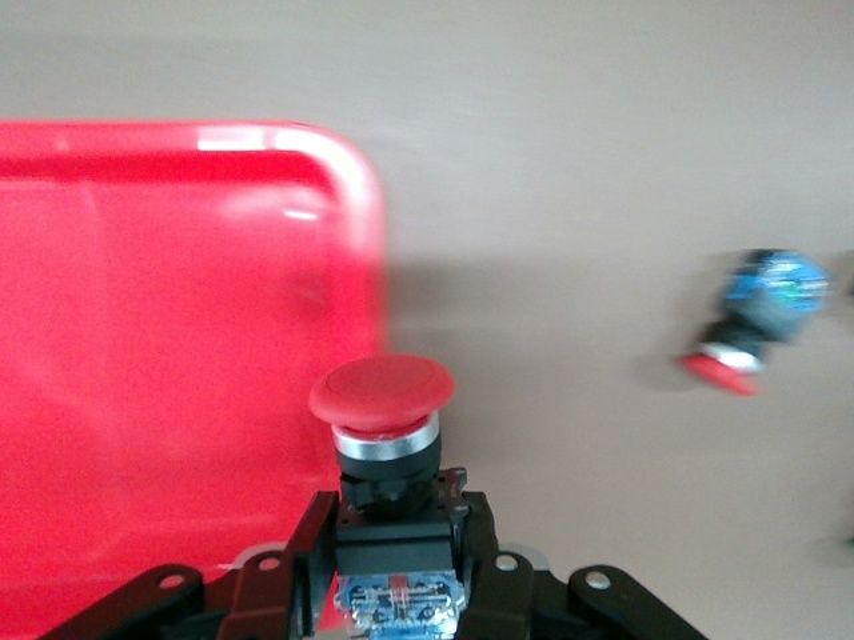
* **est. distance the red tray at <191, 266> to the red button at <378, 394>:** 17.2 cm.
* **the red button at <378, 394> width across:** 4.0 cm.
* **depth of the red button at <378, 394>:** 14.0 cm.
